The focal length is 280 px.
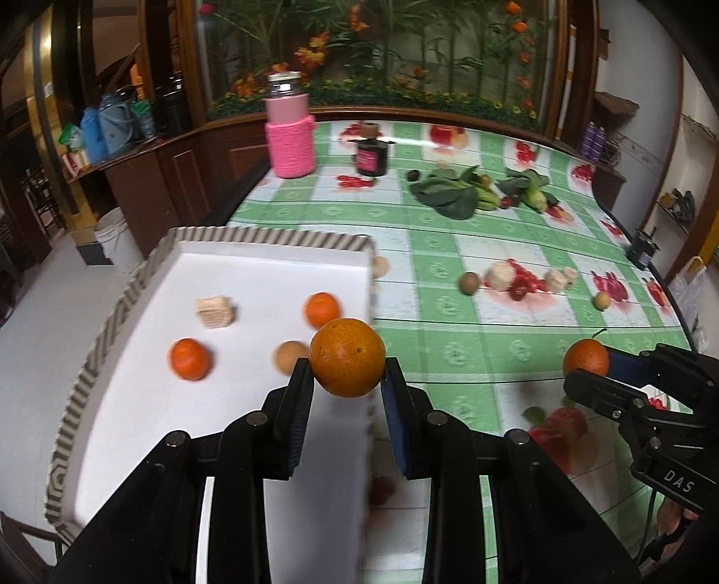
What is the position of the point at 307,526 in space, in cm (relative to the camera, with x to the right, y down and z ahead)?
(-2.4, 14.1, 12.3)

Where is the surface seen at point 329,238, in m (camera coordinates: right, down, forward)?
(-0.016, -0.054, 0.263)

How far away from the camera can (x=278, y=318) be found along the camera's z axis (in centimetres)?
23.2

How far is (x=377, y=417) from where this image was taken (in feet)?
0.59

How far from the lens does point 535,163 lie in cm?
48.3

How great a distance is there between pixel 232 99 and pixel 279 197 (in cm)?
109.1

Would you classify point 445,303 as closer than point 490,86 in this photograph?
Yes

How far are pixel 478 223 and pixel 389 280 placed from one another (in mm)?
182

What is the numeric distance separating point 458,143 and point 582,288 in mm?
401

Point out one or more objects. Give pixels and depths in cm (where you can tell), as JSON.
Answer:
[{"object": "pale cube", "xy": [215, 311], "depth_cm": 20.9}, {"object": "dark jar", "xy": [372, 155], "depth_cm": 41.4}, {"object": "white tray", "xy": [252, 270], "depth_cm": 27.0}, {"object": "brown round fruit", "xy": [290, 357]}, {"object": "white bucket", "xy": [115, 238], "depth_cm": 125.1}, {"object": "pink-sleeved bottle", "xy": [290, 130], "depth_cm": 37.4}]

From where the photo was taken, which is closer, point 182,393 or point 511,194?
point 182,393

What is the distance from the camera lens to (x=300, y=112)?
364mm

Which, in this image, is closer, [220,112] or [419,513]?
[419,513]

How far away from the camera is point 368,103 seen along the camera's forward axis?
1.04 metres

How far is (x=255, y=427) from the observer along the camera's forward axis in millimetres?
73

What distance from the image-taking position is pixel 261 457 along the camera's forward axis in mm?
67

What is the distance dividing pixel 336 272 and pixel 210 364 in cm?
14.7

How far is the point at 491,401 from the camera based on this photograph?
18.1cm
